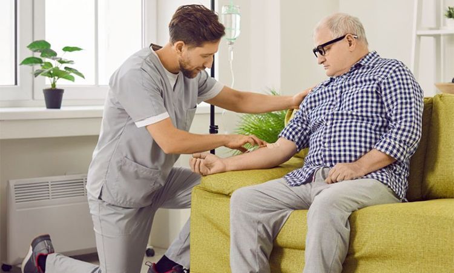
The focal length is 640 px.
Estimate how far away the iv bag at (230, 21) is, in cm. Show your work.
Opposite edges: (230, 3), (230, 43)
Physical size ≈ 20.2 cm
Size in the image = 43 - 3 = 40 px
Distance from the camera = focal length · physical size / size in the image = 640 · 20.2 / 40 = 323.2 cm
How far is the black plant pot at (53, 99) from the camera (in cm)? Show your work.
Opposite edges: (42, 91), (64, 91)
Physical size ≈ 10.5 cm
Size in the image = 64 - 42 = 22 px
Distance from the camera = focal length · physical size / size in the image = 640 · 10.5 / 22 = 305.5 cm
